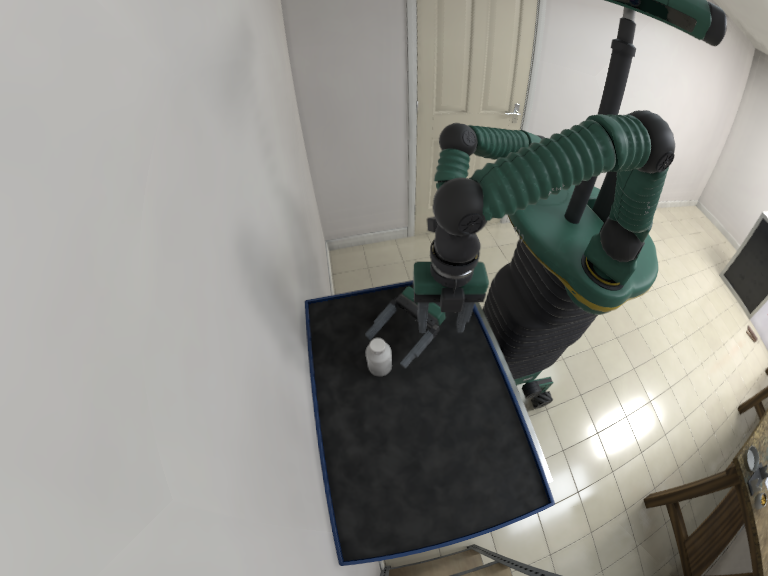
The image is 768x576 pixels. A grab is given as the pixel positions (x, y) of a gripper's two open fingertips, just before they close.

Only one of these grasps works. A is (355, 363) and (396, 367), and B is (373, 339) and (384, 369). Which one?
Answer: B

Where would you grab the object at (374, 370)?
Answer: [[358, 355], [397, 351]]

